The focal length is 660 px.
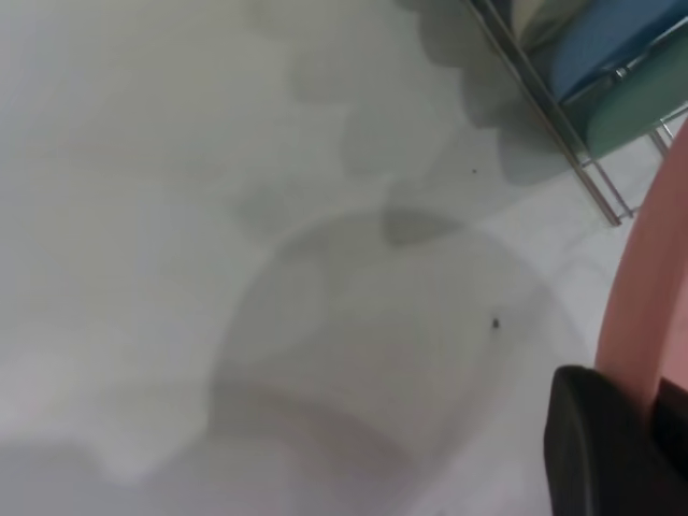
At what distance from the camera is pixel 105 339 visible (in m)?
0.227

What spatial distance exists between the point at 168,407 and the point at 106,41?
0.144 meters

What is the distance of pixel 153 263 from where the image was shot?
0.798 feet

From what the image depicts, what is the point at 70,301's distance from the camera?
22.5 centimetres

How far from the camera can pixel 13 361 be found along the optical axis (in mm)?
211

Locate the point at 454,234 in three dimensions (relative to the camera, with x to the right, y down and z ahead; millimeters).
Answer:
(50, -15, 323)

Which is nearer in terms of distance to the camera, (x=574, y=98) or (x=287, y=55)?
(x=287, y=55)

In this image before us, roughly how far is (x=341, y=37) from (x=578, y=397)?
0.252m

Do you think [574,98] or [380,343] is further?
[574,98]

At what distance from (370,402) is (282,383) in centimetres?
4.0

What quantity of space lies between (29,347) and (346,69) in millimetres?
190

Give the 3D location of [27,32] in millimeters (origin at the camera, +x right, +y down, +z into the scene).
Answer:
(-119, -86, 245)

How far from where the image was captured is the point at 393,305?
0.293 m

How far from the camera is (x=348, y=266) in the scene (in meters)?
0.286

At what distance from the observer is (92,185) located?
0.241 metres

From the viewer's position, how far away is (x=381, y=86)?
1.072 feet

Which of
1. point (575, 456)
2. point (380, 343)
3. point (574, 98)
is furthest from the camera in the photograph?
point (574, 98)

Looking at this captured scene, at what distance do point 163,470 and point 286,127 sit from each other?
0.151 meters

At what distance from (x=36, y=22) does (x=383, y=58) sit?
0.522ft

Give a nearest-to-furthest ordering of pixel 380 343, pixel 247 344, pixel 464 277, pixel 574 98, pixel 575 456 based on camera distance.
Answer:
pixel 575 456, pixel 247 344, pixel 380 343, pixel 464 277, pixel 574 98

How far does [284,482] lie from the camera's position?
9.63 inches

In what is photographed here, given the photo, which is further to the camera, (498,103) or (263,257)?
(498,103)

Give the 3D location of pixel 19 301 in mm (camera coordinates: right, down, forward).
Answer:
(-108, 12, 217)
